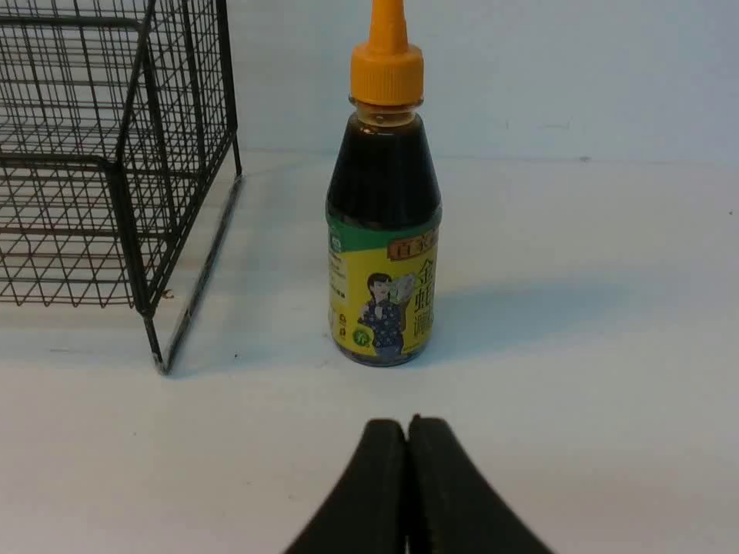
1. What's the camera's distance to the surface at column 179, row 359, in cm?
35.8 cm
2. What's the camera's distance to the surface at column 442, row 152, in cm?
56.8 cm
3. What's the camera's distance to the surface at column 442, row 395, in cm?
33.7 cm
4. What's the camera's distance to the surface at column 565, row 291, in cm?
41.4 cm
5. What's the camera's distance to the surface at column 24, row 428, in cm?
31.6 cm
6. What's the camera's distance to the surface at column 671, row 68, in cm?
51.1 cm
